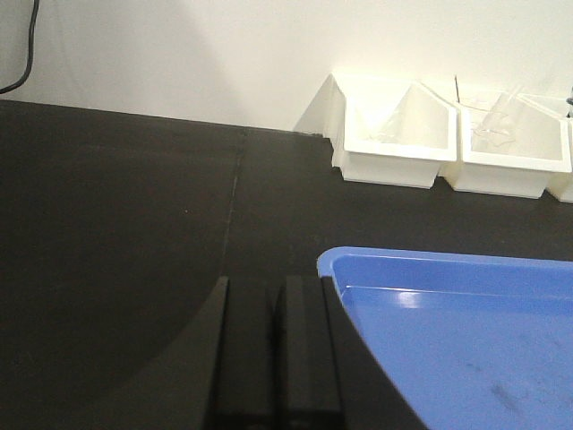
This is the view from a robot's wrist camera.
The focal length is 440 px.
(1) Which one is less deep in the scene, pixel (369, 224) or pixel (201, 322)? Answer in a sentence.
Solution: That's pixel (201, 322).
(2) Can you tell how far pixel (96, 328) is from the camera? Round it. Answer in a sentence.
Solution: I'd say 0.34m.
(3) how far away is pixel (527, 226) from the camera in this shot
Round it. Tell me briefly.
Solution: 0.55m from the camera.
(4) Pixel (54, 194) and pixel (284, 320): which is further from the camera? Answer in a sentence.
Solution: I think pixel (54, 194).
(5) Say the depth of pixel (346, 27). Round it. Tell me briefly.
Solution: Close to 0.74m.
